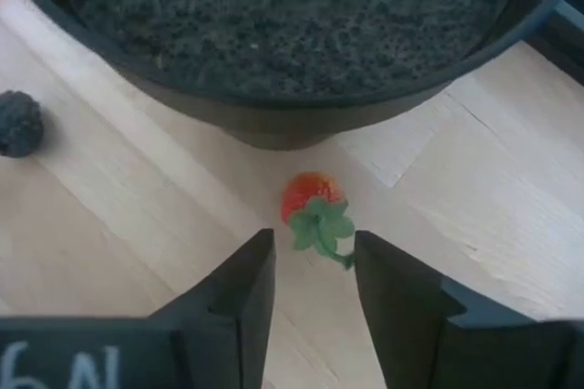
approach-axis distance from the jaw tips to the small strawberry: 29 millimeters
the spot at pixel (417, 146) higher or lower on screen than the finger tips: higher
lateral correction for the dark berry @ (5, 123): left
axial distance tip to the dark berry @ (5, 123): 41 millimeters
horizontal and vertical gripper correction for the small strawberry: left: 0 millimeters, up: 5 millimeters
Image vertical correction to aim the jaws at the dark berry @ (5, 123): up
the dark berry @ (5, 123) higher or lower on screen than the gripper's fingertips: higher
